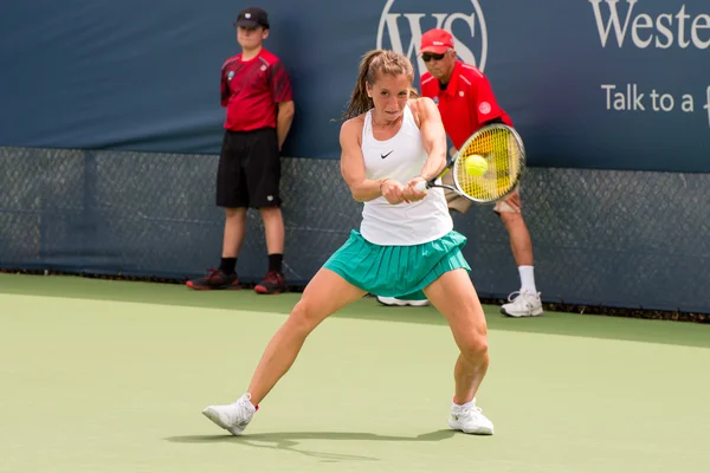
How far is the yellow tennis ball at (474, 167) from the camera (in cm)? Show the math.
Edges: (464, 165), (488, 165)
Real span ≈ 8.6 cm
Span in the image = 488 − 464 = 24 px
Focal length ≈ 3050 px
Depth = focal length × real span / span in the image = 3050 × 8.6 / 24 = 1092.9 cm
